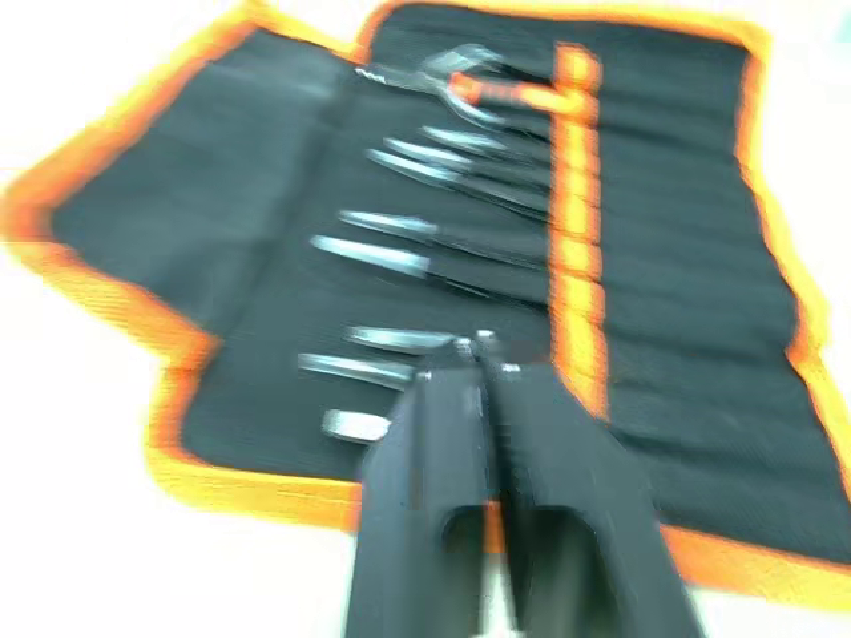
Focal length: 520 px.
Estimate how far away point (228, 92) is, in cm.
20.1
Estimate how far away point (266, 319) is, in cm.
14.4
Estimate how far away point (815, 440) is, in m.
0.134
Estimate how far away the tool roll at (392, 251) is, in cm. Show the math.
Actual size ≈ 25.3 cm
Endpoints: (11, 191), (825, 321)
Size in pixels = √((825 − 11)² + (321 − 191)²) = 824 px
Distance = focal length × actual size / size in pixels = 520 × 25.3 / 824 = 16.0 cm
